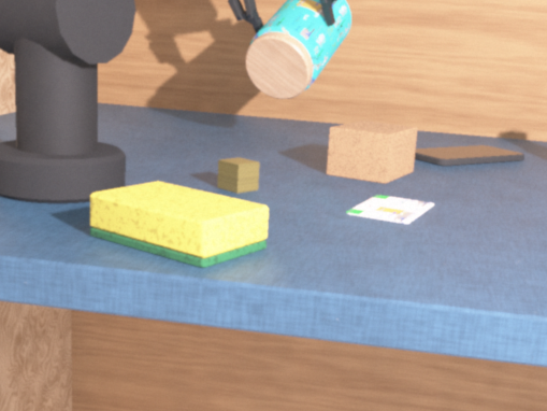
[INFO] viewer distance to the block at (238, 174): 727 millimetres.
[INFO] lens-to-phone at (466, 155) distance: 970 millimetres.
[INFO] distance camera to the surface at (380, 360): 1319 millimetres.
